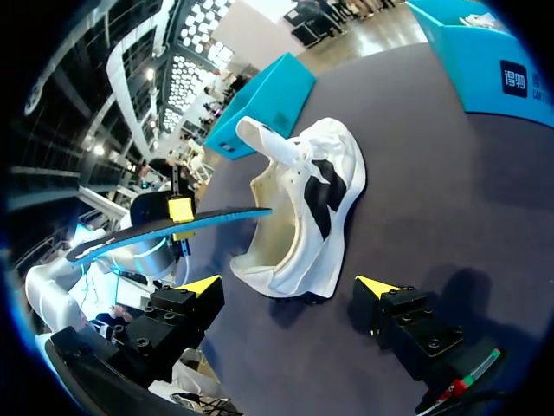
1. In this picture, how far from the camera is the insole at x=194, y=224?
(a) 10.3 inches (b) 5.8 inches
(b)
2. Taking depth into account, what's the distance between the insole at x=194, y=224 and the surface at x=338, y=187?
(a) 3.3 inches (b) 6.6 inches
(b)
3. What distance separates the surface at x=299, y=354 from the camera?
(a) 3.8 inches (b) 8.0 inches (c) 16.7 inches
(b)
4. Distance from the surface at x=303, y=80 to the surface at x=299, y=354?
(a) 26.3 inches (b) 46.6 inches
(a)
5. Say how far the surface at x=301, y=315 is from the surface at x=183, y=100.
(a) 300.2 inches (b) 143.8 inches
(a)
6. What's the camera's distance to the surface at x=338, y=187?
(a) 1.1 inches (b) 4.3 inches (c) 8.6 inches (d) 2.1 inches
(c)
7. What's the as-the-crow-flies distance from the surface at x=249, y=156 to the surface at x=341, y=245?
(a) 18.8 inches (b) 11.3 inches
(a)
8. Which is the more distant of the surface at x=341, y=245 and the surface at x=249, y=156?
(a) the surface at x=249, y=156 (b) the surface at x=341, y=245
(a)
